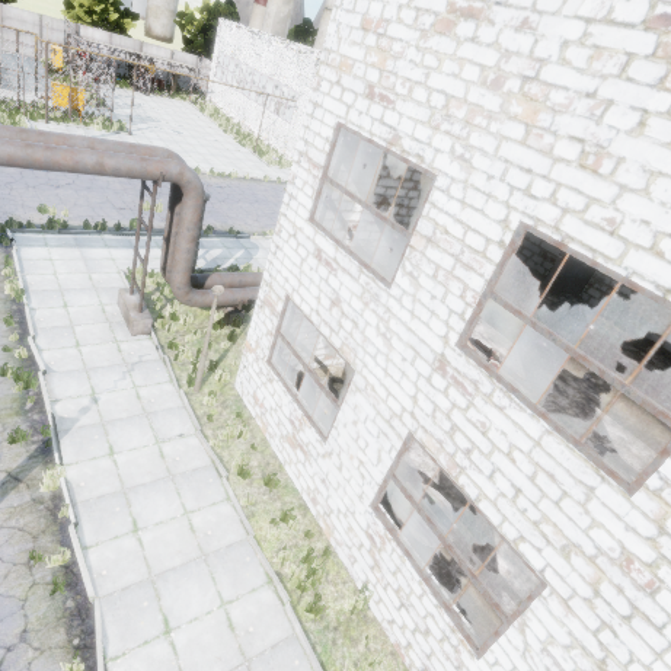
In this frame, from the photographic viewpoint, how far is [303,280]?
10.3 m

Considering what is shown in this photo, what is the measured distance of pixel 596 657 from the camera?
20.2 ft

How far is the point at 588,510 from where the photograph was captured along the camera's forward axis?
5984 millimetres

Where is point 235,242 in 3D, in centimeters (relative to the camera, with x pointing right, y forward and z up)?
(-474, 2158, 444)

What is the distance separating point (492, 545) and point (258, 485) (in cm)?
569

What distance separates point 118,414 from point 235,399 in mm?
3021

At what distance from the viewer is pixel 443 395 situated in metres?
7.58

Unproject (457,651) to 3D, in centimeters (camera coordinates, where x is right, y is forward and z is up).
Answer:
(198, 797, -510)

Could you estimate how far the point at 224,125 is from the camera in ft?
130

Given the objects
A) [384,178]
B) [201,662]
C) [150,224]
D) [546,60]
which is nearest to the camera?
[546,60]

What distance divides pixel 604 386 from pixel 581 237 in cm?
583

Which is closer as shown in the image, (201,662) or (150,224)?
(201,662)

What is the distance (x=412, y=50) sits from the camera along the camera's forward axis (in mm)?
7227

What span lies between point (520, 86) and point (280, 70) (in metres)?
36.2

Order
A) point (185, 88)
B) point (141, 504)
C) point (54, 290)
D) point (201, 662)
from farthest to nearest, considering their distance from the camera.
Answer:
point (185, 88)
point (54, 290)
point (141, 504)
point (201, 662)

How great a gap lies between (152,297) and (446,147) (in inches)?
472

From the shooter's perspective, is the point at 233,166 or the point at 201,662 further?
the point at 233,166

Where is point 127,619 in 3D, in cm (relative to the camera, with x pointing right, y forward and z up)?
(-354, 818, -478)

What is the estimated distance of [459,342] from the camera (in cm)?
726

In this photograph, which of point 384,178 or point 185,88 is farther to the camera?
point 185,88

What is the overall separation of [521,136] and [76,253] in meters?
16.0

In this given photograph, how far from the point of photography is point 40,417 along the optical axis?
10777mm

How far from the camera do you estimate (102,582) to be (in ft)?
27.8
